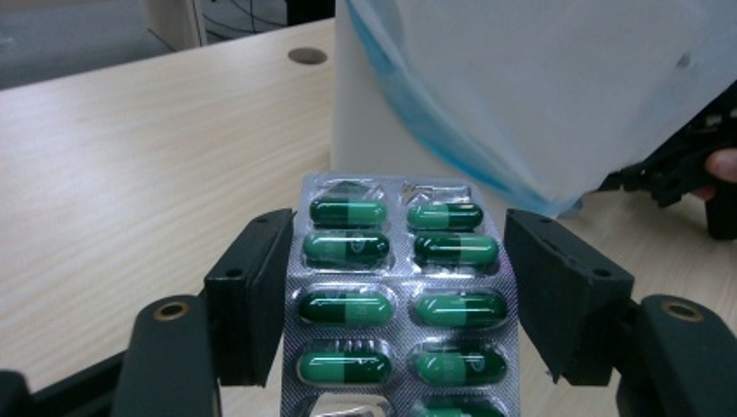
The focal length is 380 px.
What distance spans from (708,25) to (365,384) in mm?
185

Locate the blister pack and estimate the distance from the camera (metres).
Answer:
(395, 294), 0.090 metres

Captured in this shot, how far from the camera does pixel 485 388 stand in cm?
8.5

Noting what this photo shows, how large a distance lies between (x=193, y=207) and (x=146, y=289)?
0.228ft

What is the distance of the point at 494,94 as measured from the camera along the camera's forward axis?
0.586 ft

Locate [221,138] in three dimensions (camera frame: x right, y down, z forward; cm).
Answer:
(-13.1, -6.3, 33.5)

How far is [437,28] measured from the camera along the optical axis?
0.529ft

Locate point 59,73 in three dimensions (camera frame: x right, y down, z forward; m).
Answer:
(-1.286, -0.563, 1.559)

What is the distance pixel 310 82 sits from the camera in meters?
0.43

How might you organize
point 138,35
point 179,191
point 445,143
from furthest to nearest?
point 138,35 → point 179,191 → point 445,143

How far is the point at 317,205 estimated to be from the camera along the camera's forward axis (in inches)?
4.03

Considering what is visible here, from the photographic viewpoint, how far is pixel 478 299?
88 mm

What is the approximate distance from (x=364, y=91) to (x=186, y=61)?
0.31 meters

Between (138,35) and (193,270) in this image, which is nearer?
(193,270)

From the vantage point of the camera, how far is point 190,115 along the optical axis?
0.35 meters

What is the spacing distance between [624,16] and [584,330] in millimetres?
140

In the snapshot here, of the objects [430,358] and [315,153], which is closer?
[430,358]

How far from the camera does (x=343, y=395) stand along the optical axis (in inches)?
3.29
